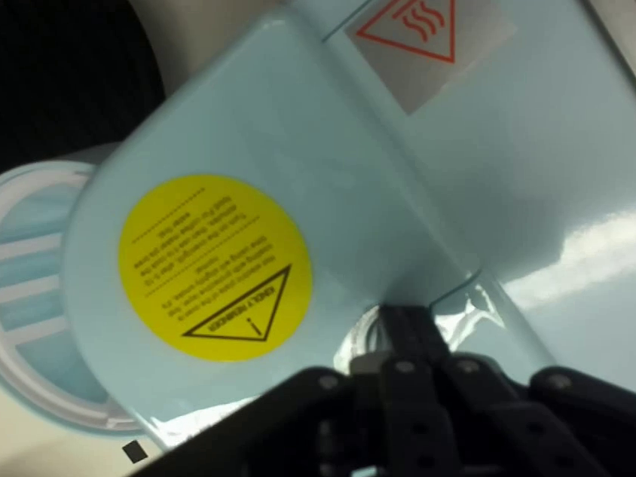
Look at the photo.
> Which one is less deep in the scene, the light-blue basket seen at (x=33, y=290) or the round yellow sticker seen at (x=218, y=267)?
The round yellow sticker.
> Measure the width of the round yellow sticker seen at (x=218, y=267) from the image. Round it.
Roughly 6 cm.
